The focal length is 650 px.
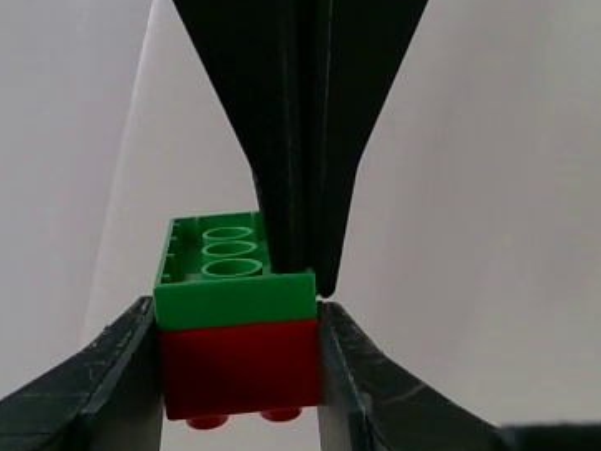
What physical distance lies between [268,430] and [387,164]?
0.857 feet

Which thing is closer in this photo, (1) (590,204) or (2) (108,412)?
(2) (108,412)

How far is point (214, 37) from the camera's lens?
0.366 ft

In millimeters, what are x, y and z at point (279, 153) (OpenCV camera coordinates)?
(-4, -14, 123)

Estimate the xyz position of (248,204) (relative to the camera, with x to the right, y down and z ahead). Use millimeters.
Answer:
(-45, -17, 549)

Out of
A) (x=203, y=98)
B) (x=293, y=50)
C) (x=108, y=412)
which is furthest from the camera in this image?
(x=203, y=98)

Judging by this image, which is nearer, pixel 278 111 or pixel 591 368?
pixel 278 111

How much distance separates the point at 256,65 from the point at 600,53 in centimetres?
50.1

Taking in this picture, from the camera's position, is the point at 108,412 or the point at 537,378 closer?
the point at 108,412

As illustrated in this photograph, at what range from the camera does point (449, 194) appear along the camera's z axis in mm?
555

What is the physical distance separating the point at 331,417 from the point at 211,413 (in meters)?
0.04

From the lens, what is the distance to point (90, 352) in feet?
0.35

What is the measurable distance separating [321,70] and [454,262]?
0.46 metres

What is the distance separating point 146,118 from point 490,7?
296mm

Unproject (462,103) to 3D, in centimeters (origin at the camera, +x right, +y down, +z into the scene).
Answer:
(13.3, -10.1, 54.7)

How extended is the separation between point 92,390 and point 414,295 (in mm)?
494

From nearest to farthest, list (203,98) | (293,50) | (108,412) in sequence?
1. (108,412)
2. (293,50)
3. (203,98)

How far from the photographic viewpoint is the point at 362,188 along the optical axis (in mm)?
559

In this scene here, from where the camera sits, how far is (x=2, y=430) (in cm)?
7.4

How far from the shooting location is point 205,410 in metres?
0.13

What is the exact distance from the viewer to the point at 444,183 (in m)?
0.55

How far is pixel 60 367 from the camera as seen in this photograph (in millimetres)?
100

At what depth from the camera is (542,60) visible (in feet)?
1.77
